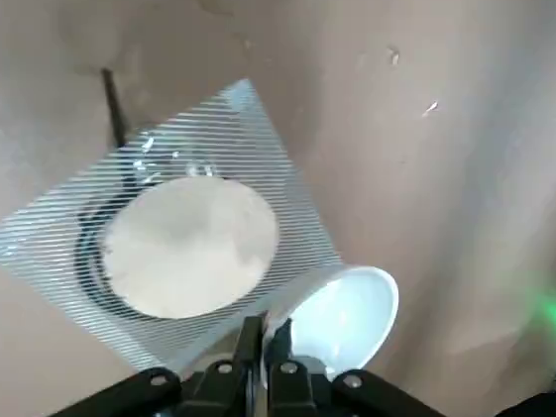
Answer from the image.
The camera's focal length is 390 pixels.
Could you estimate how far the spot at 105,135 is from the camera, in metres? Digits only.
0.269
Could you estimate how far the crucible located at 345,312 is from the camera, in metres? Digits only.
0.158
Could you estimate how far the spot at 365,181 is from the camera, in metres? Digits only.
0.380
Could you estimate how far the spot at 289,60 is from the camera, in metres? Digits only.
0.292
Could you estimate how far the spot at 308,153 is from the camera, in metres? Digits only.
0.339
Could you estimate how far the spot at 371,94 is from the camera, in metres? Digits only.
0.333
